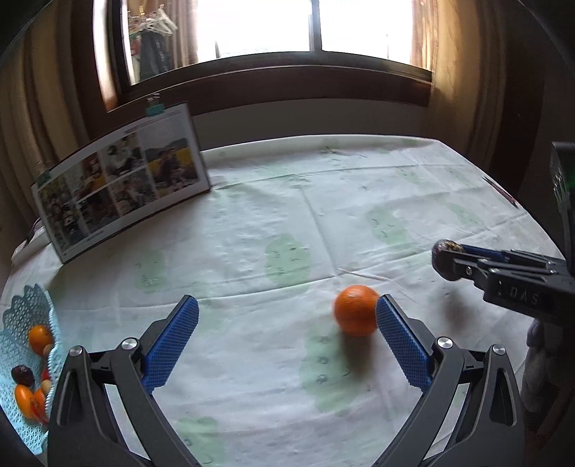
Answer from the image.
Distance of point (186,267) from the lens? Answer in centimeters. Answer in a sentence.
Answer:
The z-distance from the camera to point (186,267) is 21.3 cm.
If I'm looking through this camera, how far away is point (455,248)? Answer in centimeters. Answer in a sentence.
Answer:
Looking through the camera, point (455,248) is about 14.9 cm away.
please estimate depth for point (273,165)
Answer in centimeters. Answer in a sentence.
Answer:
Point (273,165) sits 35.4 cm from the camera.
What is the depth value of point (227,331)? Answer in centimeters. Answer in a sentence.
Answer:
Relative to the camera, point (227,331) sits at a depth of 16.2 cm.
Point (342,414) or point (141,300), farther from camera? Answer in a sentence.
Answer:
Measured from the camera, the farther of point (342,414) and point (141,300) is point (141,300).
Estimate how far from the lens point (446,255) is. Answer in centimeters. Answer in a sentence.
Answer:
The distance between the lens and point (446,255) is 14.8 cm.
Not the pixel distance, the real one: how far is point (455,248) from point (446,255)? Answer in centimeters. Answer in a sentence.
Answer:
From point (455,248) to point (446,255) it is 1.4 cm.
